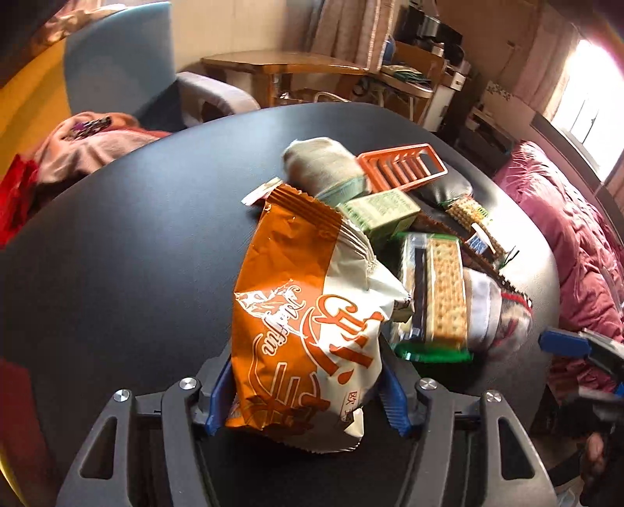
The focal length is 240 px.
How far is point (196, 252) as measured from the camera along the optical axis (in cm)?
16.7

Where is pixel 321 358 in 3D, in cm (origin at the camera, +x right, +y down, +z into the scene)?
(0.5, 2.9, 7.7)

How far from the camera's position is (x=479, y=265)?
0.573ft

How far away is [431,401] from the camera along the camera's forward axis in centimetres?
6.4

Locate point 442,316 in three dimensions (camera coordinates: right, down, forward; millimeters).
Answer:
(83, 27, 129)

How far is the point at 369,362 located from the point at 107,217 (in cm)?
25.7

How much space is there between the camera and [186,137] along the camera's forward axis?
25.6cm

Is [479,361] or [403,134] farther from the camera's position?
[403,134]

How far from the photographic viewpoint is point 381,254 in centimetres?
19.0

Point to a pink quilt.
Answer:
[566, 234]

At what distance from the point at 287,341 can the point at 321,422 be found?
0.117 ft

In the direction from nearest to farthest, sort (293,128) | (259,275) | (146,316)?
1. (259,275)
2. (146,316)
3. (293,128)

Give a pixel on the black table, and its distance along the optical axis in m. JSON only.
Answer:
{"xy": [137, 242], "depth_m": 0.163}

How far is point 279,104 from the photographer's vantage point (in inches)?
27.51

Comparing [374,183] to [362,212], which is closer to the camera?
[362,212]

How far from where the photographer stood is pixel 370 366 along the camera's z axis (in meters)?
0.083

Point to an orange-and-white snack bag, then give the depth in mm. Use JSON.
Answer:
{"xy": [312, 312], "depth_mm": 88}

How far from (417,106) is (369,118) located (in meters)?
1.494

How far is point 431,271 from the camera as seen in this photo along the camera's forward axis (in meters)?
0.150

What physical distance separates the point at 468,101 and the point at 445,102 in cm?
33.1
